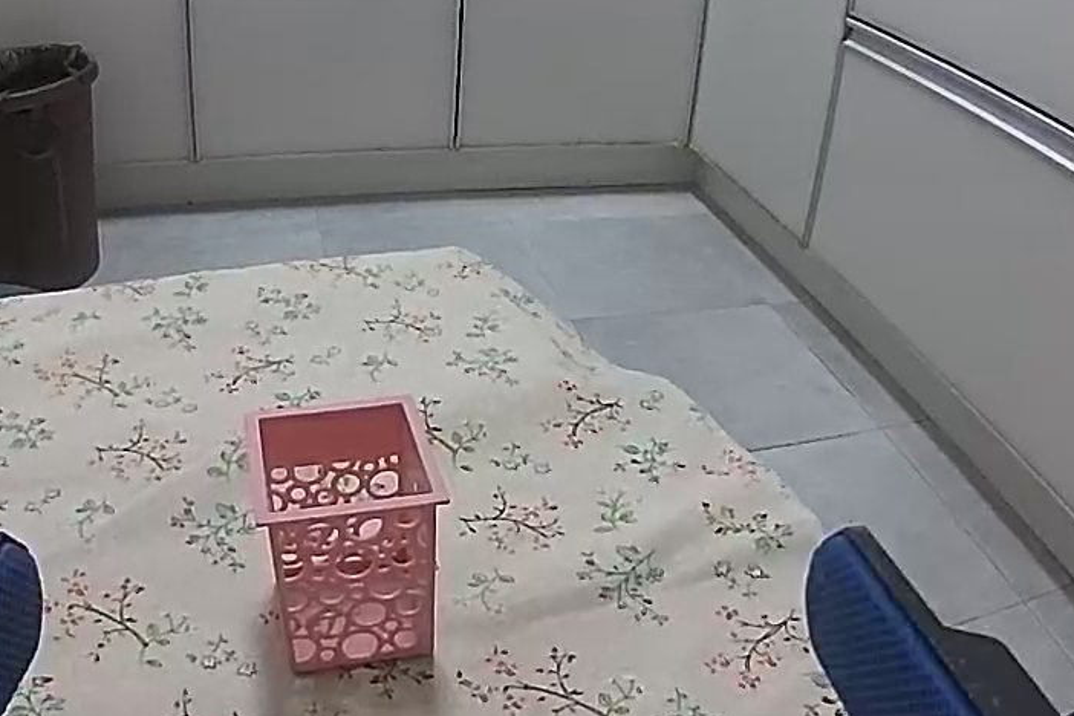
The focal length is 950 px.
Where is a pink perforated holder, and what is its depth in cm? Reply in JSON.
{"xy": [348, 531], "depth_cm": 37.2}
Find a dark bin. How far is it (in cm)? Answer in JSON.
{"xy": [14, 161], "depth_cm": 108.8}
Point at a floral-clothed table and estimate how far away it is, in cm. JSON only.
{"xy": [65, 398], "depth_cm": 57.5}
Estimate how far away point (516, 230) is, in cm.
144.3
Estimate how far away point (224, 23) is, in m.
1.321
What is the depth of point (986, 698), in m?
0.073
